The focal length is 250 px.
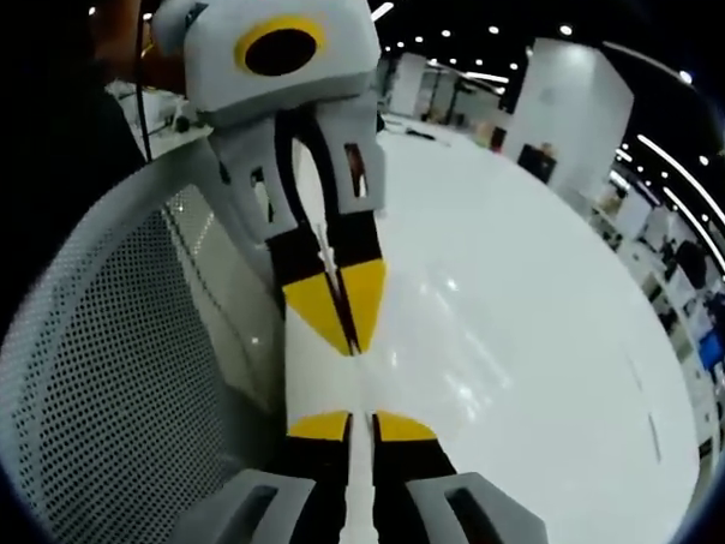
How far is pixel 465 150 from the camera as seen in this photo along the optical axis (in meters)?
1.04

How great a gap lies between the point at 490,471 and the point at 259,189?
0.858ft

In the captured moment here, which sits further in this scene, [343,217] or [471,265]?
[471,265]

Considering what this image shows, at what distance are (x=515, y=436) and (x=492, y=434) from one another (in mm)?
29

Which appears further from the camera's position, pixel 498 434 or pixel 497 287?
pixel 497 287

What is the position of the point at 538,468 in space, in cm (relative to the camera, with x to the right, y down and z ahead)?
(17.0, 18.2, 14.1)

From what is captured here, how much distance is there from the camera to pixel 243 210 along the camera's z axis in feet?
0.36

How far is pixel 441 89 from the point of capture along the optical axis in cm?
434.9

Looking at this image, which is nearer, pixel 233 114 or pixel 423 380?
pixel 233 114

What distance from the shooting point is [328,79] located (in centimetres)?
8.3

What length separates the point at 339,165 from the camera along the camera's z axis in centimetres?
11.0

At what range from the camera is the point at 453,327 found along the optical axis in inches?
10.03

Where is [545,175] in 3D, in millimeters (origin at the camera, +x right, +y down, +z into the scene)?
(1826, -1002, 1929)

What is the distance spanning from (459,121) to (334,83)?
19.328 feet

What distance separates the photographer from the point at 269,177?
10.8 cm

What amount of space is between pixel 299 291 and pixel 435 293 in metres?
0.21

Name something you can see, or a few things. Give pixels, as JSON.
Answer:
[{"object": "whitish bag film", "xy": [324, 384]}]

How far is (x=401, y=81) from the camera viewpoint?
14.408ft
